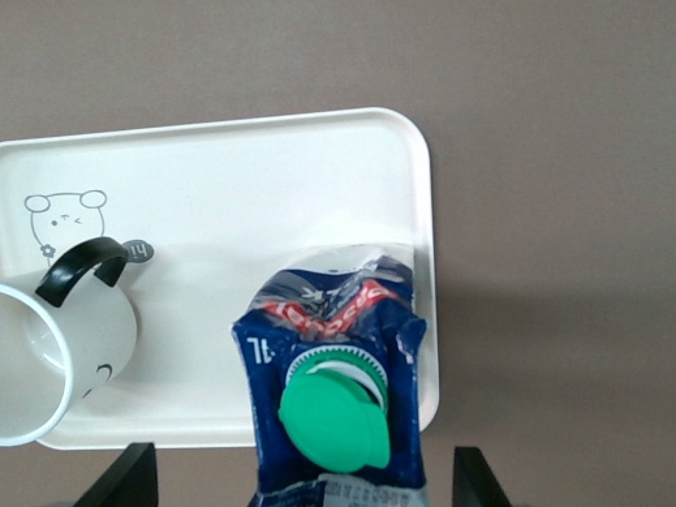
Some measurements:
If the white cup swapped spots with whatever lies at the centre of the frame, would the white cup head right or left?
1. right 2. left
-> 1. right
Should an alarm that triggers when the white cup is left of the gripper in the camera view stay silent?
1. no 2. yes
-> 1. no
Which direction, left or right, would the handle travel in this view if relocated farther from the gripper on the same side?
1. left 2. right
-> 1. left
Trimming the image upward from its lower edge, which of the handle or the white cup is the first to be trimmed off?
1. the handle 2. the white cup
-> 2. the white cup
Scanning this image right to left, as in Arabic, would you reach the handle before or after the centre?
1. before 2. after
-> 2. after
